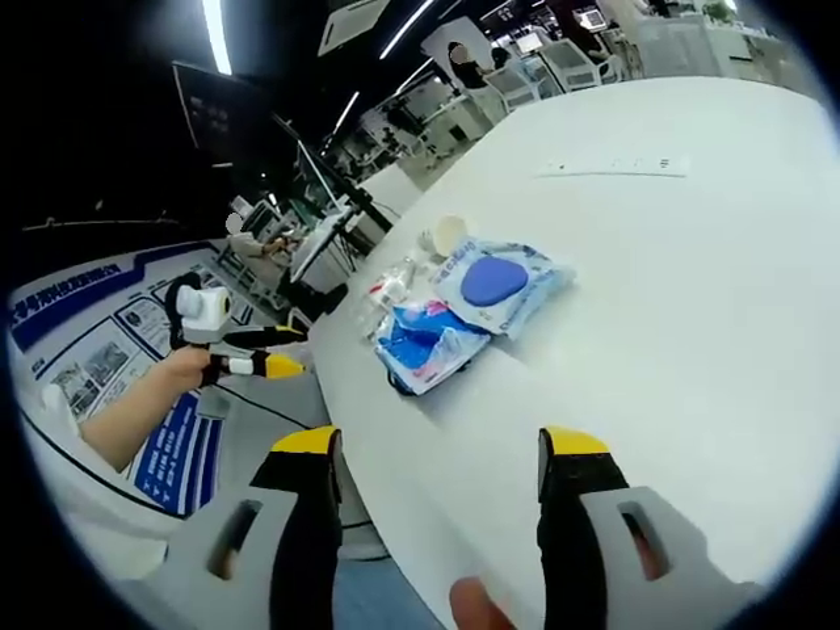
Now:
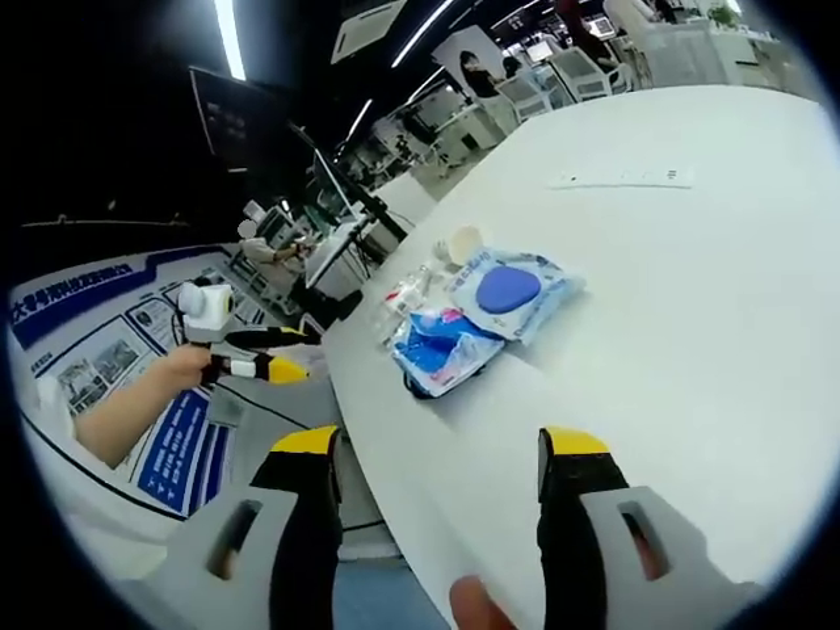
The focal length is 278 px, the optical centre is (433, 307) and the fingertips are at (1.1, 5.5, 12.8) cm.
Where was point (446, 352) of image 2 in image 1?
[430, 347]
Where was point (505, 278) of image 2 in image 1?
[491, 269]
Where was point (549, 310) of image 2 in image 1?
[537, 302]
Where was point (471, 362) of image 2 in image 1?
[456, 358]
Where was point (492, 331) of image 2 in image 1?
[478, 325]
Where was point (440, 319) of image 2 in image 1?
[424, 312]
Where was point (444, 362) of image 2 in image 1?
[427, 358]
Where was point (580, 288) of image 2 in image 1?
[570, 279]
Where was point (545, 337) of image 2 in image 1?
[532, 331]
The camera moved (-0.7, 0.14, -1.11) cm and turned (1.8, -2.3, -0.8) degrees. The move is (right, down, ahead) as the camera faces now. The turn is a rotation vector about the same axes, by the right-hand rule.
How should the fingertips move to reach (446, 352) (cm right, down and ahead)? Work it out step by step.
Same point in image 1: (430, 347)
Lens distortion: small
Without the rotation = (430, 347) rotated by (-1.8, 2.3, 0.8) degrees = (441, 356)
Disparity in x = 441 - 446 = -5 px, too small to triangulate
Depth by eye ≈ 31.5 cm
Right of the camera = (x - centre x) * depth / focal length = (446 - 433) * 31.5 / 278 = 1.5 cm
Down from the camera = (y - centre y) * depth / focal length = (352 - 307) * 31.5 / 278 = 5.1 cm
Offset = (right, down, depth) - fingertips = (1.5, 5.1, 31.5) - (1.1, 5.5, 12.8) = (0.4, -0.4, 18.7) cm
Is that point where the fingertips would close? no
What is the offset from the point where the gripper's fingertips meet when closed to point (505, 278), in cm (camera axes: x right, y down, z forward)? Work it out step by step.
Same point in image 1: (491, 269)
Lens distortion: small
Without the rotation = (491, 269) rotated by (-1.8, 2.3, 0.8) degrees = (503, 278)
Disparity in x = 503 - 505 = -2 px, too small to triangulate
Depth by eye ≈ 36.4 cm
Right of the camera ≈ 9.7 cm
Down from the camera ≈ -3.8 cm
Offset = (right, down, depth) - fingertips = (9.7, -3.8, 36.4) - (1.1, 5.5, 12.8) = (8.6, -9.3, 23.6) cm
Is that point where the fingertips would close? no
